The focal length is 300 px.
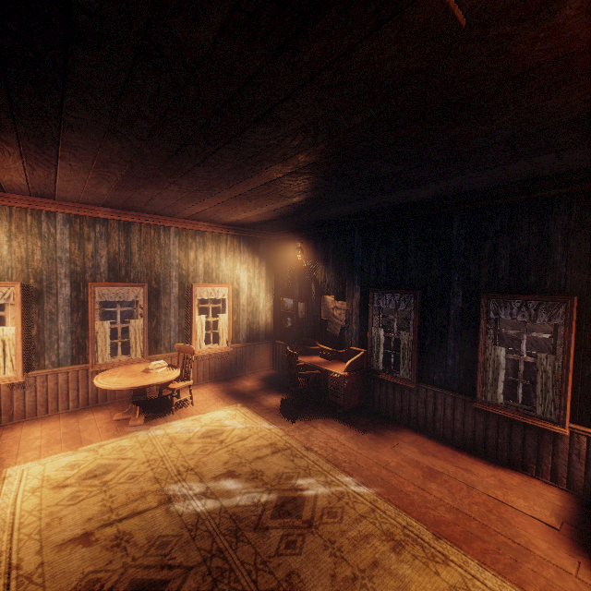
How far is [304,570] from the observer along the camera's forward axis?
2598 mm

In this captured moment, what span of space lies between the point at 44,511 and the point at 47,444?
1730 mm

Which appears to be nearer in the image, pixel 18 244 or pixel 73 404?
pixel 18 244

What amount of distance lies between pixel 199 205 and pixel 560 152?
5112 mm

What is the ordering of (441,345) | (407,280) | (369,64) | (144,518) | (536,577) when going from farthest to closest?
(407,280)
(441,345)
(144,518)
(536,577)
(369,64)

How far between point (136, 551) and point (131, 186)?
4.44m

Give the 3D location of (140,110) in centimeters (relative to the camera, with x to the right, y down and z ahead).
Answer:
(-126, -151, 241)

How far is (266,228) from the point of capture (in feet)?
25.5

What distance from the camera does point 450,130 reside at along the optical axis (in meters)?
2.63

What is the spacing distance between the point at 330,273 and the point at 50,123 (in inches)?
208

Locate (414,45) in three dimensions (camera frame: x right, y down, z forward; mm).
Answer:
(681, -1434, 1696)

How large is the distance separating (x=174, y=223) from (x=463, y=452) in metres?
7.03

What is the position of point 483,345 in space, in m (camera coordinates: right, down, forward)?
(2.79, 0.75, 4.39)

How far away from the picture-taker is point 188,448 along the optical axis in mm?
4414

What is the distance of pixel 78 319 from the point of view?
18.7 ft

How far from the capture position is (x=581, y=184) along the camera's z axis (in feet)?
11.7

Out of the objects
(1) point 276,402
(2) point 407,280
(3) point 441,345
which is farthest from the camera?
(1) point 276,402

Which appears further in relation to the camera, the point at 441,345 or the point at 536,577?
the point at 441,345

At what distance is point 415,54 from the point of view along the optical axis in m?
1.76

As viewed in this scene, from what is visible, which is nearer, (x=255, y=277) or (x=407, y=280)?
(x=407, y=280)

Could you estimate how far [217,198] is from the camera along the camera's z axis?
16.3 ft

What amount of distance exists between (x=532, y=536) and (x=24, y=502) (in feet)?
18.0

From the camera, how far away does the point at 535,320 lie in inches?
154
